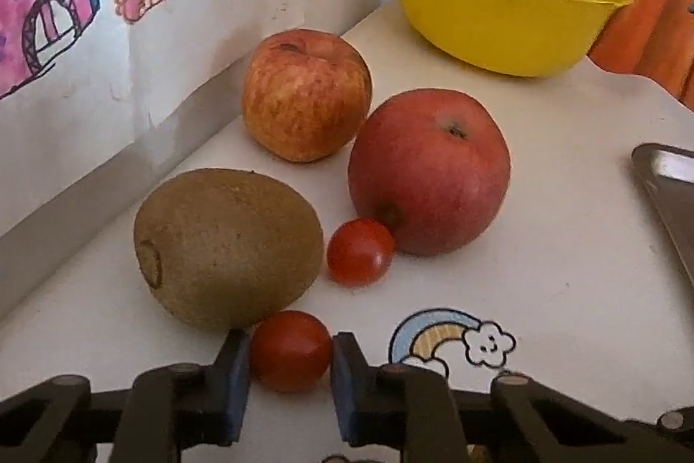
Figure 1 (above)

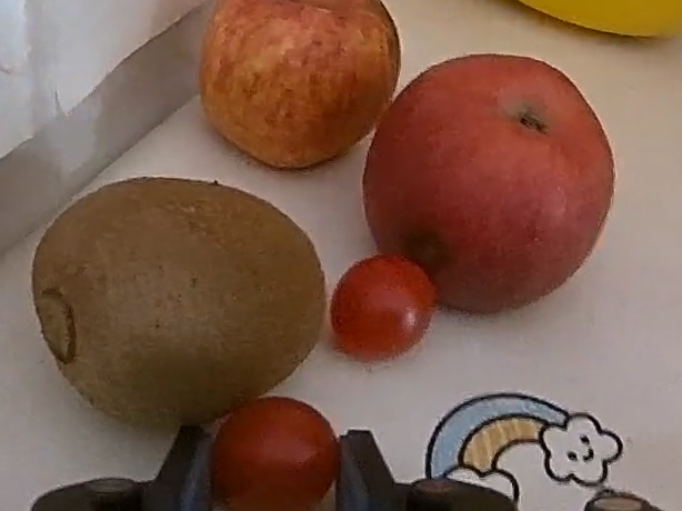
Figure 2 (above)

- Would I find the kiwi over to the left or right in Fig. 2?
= left
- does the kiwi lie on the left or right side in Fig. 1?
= left
